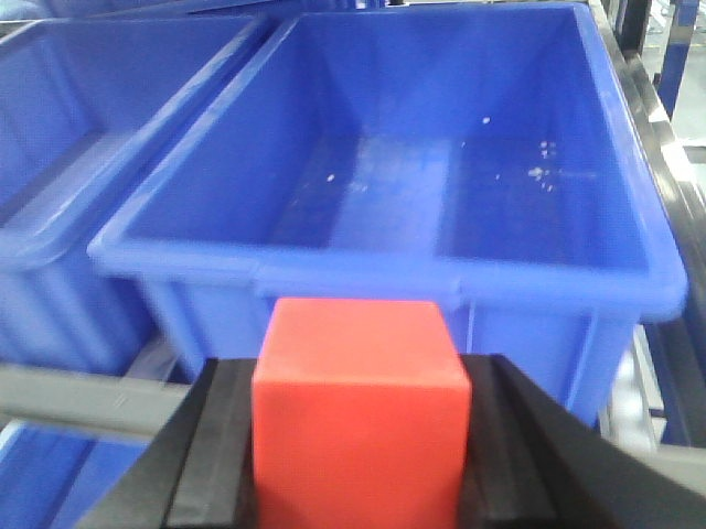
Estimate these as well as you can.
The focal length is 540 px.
### Find which of the red block at (361, 413) and point (78, 195) lies farther from the camera. Answer in JSON.
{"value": "point (78, 195)"}

### From the camera's point of view, is point (276, 248) more than 40 centimeters away? Answer in JSON.
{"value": true}

### Which of point (222, 131) and point (651, 444) is the camera farther from? Answer in JSON.
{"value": "point (222, 131)"}

